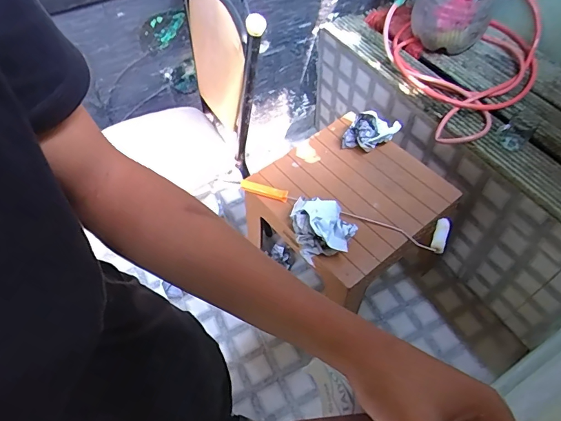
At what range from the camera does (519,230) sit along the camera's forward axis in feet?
3.545

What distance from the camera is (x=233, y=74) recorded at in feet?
3.314

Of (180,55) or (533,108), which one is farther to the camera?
(180,55)

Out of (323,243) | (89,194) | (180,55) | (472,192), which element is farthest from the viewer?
(180,55)

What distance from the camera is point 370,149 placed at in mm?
1215

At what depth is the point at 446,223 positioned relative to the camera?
41.38 inches

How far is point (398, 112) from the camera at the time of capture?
4.301ft

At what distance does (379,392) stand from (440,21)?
122.7 centimetres

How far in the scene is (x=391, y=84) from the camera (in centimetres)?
128.8

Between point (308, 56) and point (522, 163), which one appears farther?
point (308, 56)

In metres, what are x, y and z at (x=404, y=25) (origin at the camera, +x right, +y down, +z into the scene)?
(0.428, -0.637, 1.402)

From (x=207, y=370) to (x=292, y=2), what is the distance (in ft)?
4.002

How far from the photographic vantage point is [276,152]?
1.921 metres

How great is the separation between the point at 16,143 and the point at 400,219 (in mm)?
1009

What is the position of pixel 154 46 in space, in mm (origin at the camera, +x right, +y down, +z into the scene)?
(-386, -499, 1243)

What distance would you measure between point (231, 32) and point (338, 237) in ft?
1.837

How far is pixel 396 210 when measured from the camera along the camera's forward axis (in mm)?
1129

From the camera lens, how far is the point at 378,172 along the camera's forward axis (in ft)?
3.961

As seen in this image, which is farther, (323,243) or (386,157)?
(386,157)

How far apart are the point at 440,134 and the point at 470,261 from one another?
0.463 m

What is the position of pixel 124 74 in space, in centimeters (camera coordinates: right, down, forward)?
(-48.0, -41.9, 125.3)

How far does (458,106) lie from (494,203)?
28.7cm

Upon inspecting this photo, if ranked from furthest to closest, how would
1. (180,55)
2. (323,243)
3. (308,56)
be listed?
1. (308,56)
2. (180,55)
3. (323,243)
